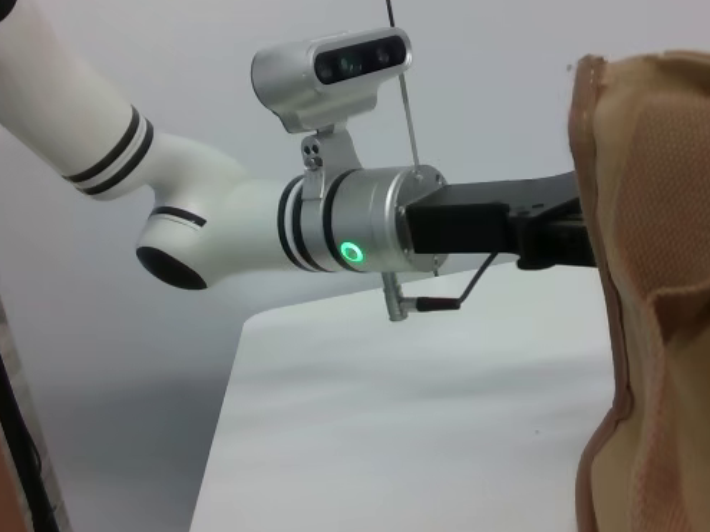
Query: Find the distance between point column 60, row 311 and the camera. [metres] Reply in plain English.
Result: About 0.844 meters.
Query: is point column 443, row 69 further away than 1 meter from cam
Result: no
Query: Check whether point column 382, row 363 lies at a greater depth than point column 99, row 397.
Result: no
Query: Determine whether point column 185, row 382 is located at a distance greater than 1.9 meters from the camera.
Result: no
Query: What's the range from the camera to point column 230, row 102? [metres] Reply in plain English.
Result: Depth: 0.802 meters.
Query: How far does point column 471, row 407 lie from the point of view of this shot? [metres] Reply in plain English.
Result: Roughly 0.555 meters from the viewpoint.
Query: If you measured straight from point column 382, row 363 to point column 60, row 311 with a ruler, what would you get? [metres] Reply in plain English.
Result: Around 0.358 meters, point to point.
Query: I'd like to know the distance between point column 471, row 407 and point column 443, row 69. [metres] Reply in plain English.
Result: Around 0.369 meters.
